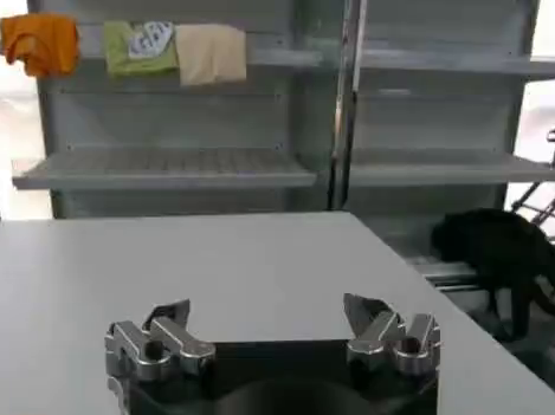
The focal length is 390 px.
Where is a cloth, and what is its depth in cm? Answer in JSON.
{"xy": [38, 36], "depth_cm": 99.8}
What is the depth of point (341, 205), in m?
1.177
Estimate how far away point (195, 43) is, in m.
1.069
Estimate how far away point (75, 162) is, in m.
1.287
